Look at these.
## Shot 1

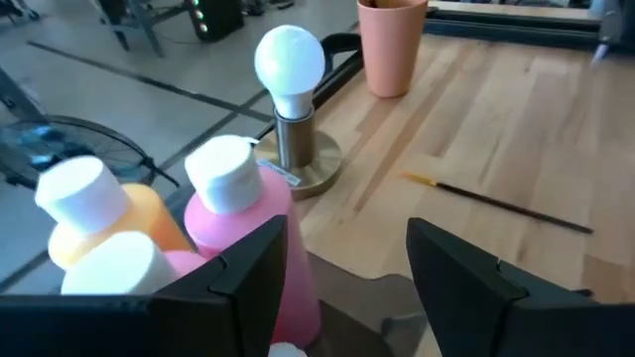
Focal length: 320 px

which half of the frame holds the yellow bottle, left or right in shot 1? left
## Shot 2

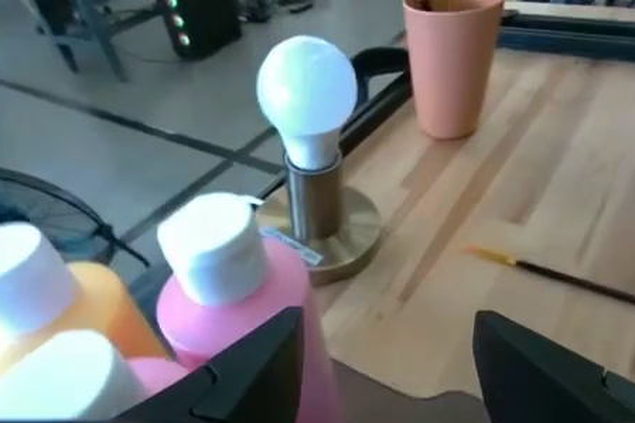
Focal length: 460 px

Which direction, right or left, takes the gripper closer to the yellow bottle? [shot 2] left
